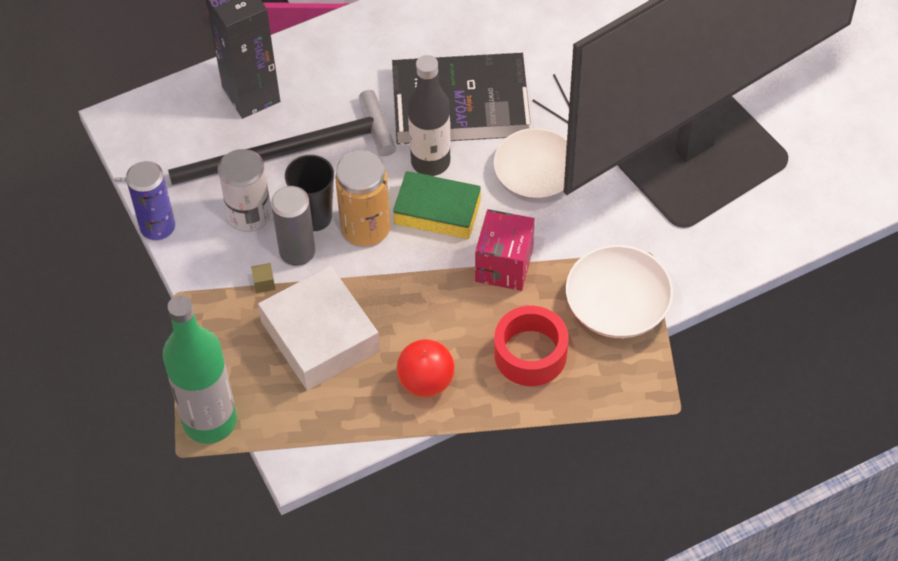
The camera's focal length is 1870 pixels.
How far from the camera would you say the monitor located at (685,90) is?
2.60 m

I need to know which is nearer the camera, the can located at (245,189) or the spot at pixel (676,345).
the can located at (245,189)

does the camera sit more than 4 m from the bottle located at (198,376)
no

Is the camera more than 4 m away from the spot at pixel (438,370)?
no

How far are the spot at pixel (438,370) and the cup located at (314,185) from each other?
0.37 m

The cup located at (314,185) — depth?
2.74 m

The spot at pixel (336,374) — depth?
2.62 m

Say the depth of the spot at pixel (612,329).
2.64 m

